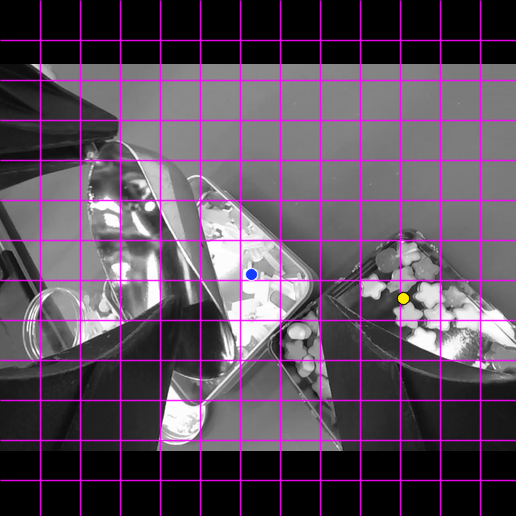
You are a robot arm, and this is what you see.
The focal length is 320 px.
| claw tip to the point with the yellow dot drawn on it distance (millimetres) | 205 |
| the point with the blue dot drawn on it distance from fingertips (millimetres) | 210 |
